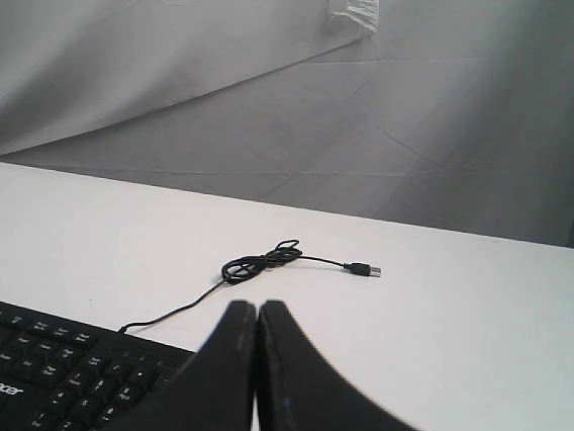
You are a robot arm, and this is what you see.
Input: In the image from the wrist camera, what shift lines the gripper up on the keyboard near [24, 383]? Roughly is fine.
Output: Left 15cm and down 15cm
Input: What forward advance puts the fingertips level with the keyboard near [24, 383]? Roughly is fine.
Output: Around 18cm
Input: Along the gripper frame's vertical axis, how far is the key near [85, 412] from where the gripper points? Roughly is fine.
Output: Down 15cm
Input: How far should you strafe to line up with the key near [85, 412]? Roughly is fine.
Output: Left 11cm
